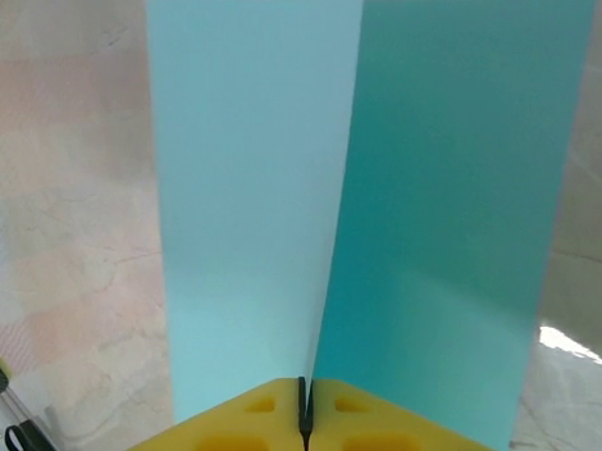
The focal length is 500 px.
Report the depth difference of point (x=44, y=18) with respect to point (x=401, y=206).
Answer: 0.105 meters.
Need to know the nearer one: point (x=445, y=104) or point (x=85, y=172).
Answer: Point (x=445, y=104).
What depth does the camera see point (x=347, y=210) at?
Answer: 0.121 meters.
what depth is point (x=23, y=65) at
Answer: 0.249 meters.
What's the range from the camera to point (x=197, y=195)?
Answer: 0.167 meters.
